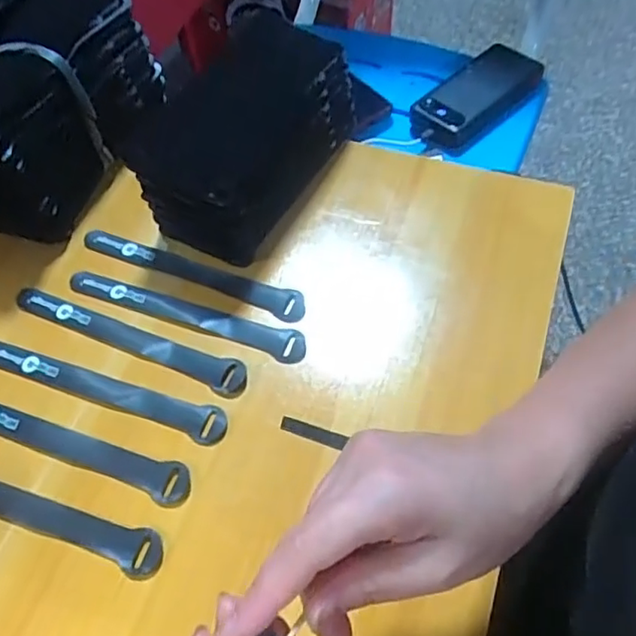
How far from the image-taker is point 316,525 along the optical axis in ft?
0.72

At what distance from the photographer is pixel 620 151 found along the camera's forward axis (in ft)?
5.14

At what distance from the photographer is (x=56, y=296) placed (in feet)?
1.62

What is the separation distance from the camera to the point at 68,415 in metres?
0.43

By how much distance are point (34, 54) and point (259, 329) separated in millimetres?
305

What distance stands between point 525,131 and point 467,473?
2.233ft

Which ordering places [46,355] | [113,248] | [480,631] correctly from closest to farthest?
[480,631] < [46,355] < [113,248]

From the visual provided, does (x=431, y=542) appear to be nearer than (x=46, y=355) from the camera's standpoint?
Yes

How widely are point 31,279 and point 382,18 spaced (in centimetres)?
147.5

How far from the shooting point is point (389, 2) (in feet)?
5.29

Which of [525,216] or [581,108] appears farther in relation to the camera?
[581,108]

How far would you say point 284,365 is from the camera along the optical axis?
0.44m

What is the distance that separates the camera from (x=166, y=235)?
0.51m

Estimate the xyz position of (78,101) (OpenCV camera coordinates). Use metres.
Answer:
(-0.207, -0.187, 0.521)

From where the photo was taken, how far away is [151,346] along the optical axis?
46.1 cm

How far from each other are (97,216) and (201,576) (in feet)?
1.06

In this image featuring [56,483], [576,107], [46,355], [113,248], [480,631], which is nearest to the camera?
[480,631]

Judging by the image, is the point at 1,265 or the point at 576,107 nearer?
the point at 1,265

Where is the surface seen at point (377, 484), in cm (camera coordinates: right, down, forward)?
(2.2, 6.2, 22.4)

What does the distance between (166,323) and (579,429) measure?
311mm

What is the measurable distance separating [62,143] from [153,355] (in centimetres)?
20.2

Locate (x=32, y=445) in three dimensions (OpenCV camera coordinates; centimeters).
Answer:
(-20.2, 9.0, 42.7)

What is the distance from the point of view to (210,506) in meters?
0.39
